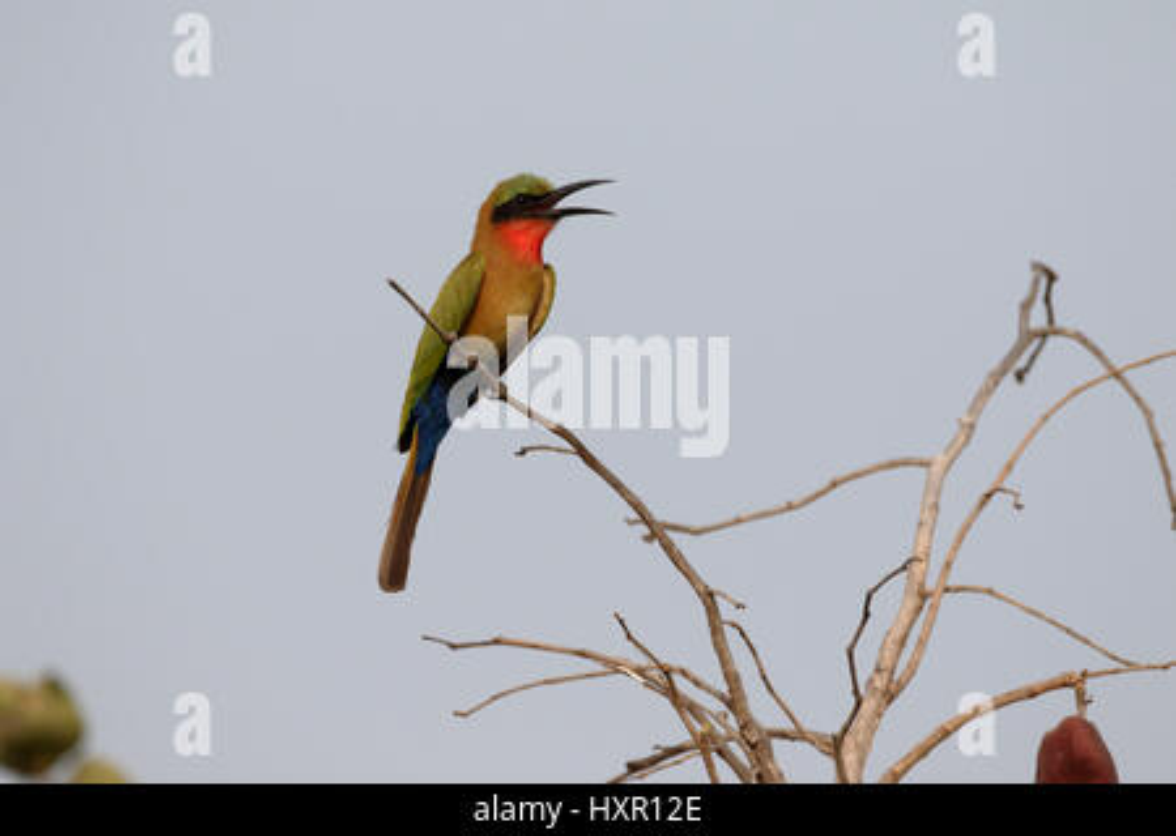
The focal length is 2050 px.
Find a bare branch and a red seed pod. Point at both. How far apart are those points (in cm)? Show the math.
Bare branch: at (926, 542), depth ≈ 95.8 cm
Red seed pod: at (1075, 756), depth ≈ 89.4 cm
Gap across the image ≈ 10.5 cm
Depth gap = 95.8 − 89.4 = 6.4 cm
Straight-line distance = √(gap across the image² + depth gap²) = √(10.5² + 6.4²) = 12.3 cm
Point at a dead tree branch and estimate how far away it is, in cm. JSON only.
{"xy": [790, 502], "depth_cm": 95.1}
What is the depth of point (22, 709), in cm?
63.3
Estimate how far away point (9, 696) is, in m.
0.632
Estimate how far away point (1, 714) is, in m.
0.631
